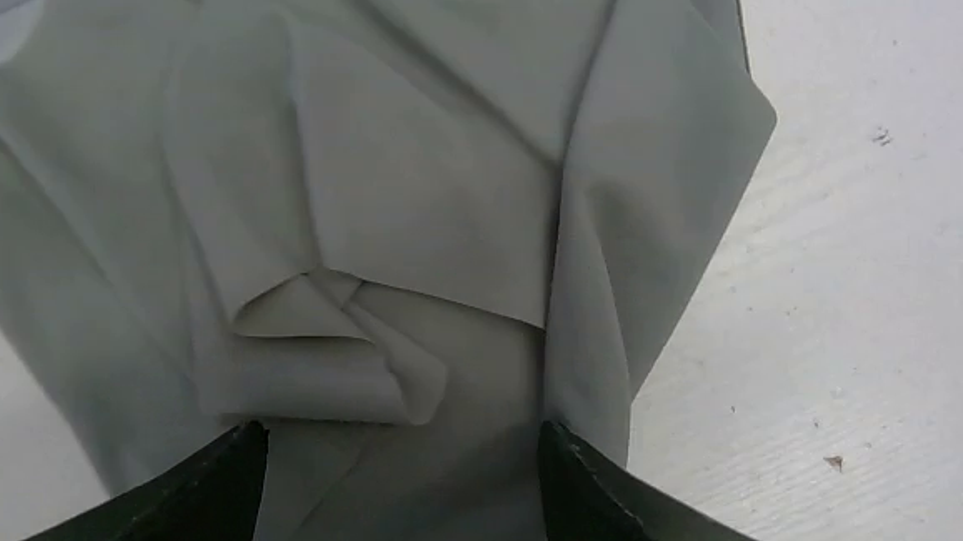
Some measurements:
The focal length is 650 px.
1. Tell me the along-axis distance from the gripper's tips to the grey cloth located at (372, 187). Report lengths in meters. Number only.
0.043
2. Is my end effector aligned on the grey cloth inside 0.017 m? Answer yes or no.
no
